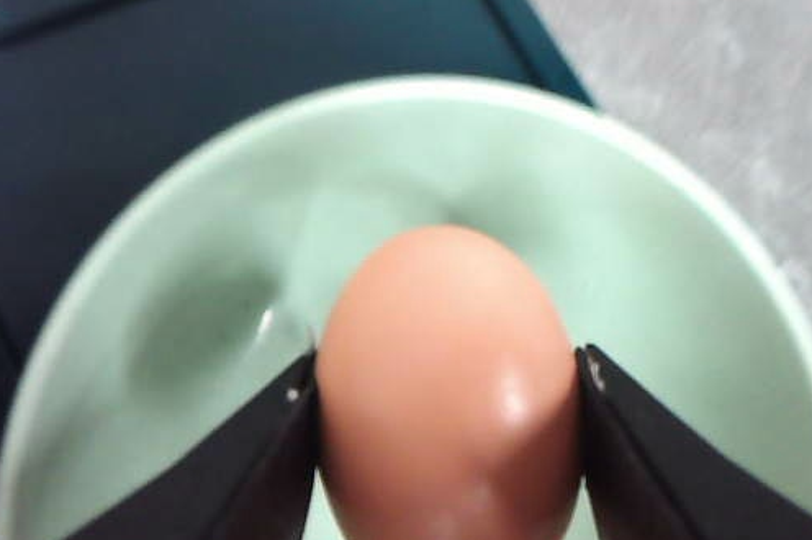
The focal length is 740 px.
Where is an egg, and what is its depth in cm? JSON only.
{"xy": [447, 375], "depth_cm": 10.2}
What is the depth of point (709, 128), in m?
0.22
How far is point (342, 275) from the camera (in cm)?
16.8
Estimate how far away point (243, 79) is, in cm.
19.3
